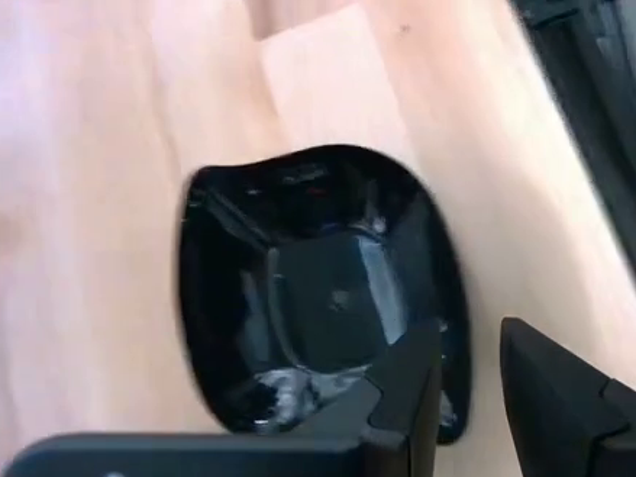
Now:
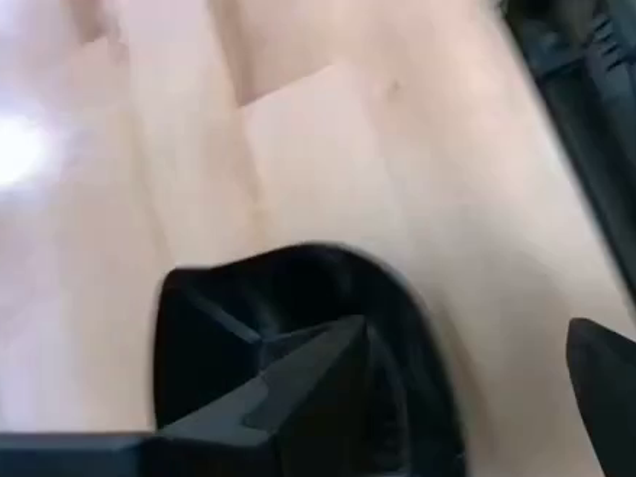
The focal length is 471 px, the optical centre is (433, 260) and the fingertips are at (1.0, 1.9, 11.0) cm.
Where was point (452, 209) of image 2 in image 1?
[456, 133]
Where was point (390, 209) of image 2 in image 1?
[399, 132]
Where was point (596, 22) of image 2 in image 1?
out of view
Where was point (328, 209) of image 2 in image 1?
[340, 130]
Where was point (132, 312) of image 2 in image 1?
[148, 222]
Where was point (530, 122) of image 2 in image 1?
[523, 63]
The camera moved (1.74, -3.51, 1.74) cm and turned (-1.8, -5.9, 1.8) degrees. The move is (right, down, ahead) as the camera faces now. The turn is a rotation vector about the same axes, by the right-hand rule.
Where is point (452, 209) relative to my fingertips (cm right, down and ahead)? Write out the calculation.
Same point in image 1: (456, 133)
Lens distortion: small
Without the rotation = (456, 133) rotated by (1.8, 5.9, -1.8) degrees = (501, 114)
Parallax in y = 114 - 209 = -95 px
Pixels from centre = 114 - 260 = -146 px
Depth = (focal length · move down - pixels from centre · move ahead) / parallax = (471 · (-3.51) - (-146) · 1.74) / (-95) = (-1653.21 - (-254.04)) / (-95) = -1399.17 / (-95) = 14.7 cm
Right of the camera = (x - centre x) · depth / focal length = (452 - 433) · 14.7 / 471 = 0.6 cm
Down from the camera = (y - centre y) · depth / focal length = (209 - 260) · 14.7 / 471 = -1.6 cm
From the fingertips = (right, down, depth) - fingertips = (0.6, -1.6, 14.7) - (1.0, 1.9, 11.0) = (-0.4, -3.5, 3.7) cm
Would the fingertips close on that exact spot? no
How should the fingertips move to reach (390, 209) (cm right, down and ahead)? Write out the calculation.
Same point in image 1: (399, 132)
Lens distortion: small
Without the rotation = (399, 132) rotated by (1.8, 5.9, -1.8) degrees = (443, 117)
Parallax in y = 117 - 209 = -92 px
Pixels from centre = 117 - 260 = -143 px
Depth = (focal length · move down - pixels from centre · move ahead) / parallax = (471 · (-3.51) - (-143) · 1.74) / (-92) = (-1653.21 - (-248.82)) / (-92) = -1404.39 / (-92) = 15.3 cm
Right of the camera = (x - centre x) · depth / focal length = (390 - 433) · 15.3 / 471 = -1.4 cm
Down from the camera = (y - centre y) · depth / focal length = (209 - 260) · 15.3 / 471 = -1.7 cm
From the fingertips = (right, down, depth) - fingertips = (-1.4, -1.7, 15.3) - (1.0, 1.9, 11.0) = (-2.4, -3.6, 4.3) cm
Would the fingertips close on that exact spot? no
